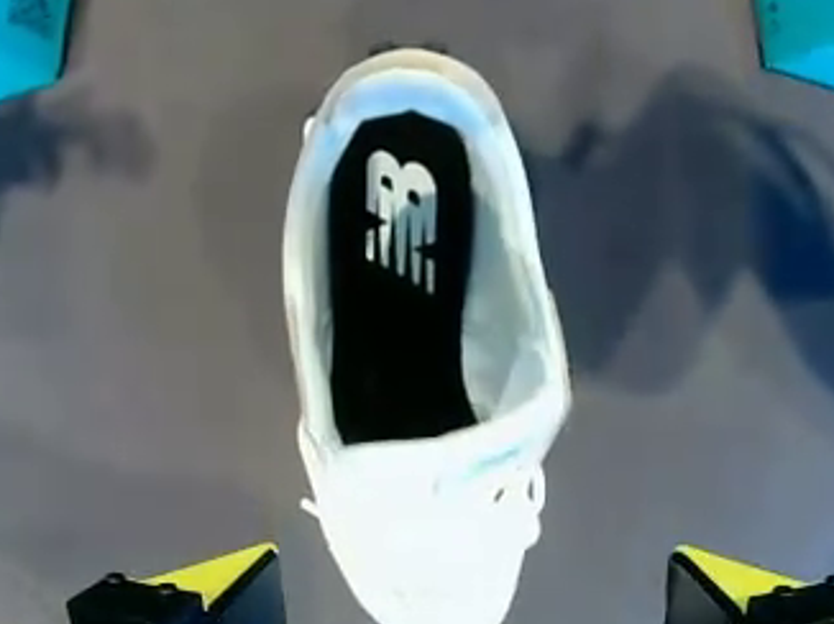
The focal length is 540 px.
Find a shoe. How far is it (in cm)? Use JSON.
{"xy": [428, 351], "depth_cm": 24.0}
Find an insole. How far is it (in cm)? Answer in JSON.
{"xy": [400, 185], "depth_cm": 20.8}
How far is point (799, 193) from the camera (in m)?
0.284
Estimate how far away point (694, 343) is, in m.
0.297
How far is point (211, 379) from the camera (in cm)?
25.7
